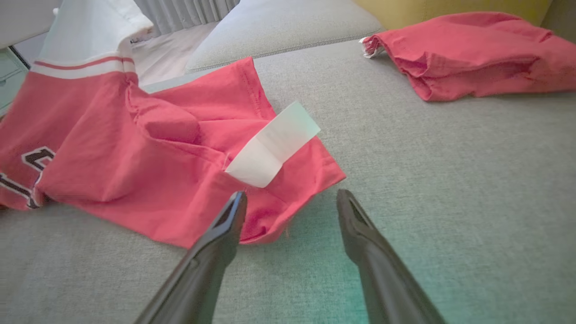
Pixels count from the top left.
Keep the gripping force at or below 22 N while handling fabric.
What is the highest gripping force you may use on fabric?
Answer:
22 N
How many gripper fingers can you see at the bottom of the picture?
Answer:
Two gripper fingers are visible.
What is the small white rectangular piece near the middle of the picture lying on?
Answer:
It is lying on red fabric.
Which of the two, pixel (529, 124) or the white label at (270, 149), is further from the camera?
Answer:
Pixel (529, 124).
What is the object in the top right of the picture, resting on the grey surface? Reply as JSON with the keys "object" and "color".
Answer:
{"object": "folded cloth", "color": "red"}
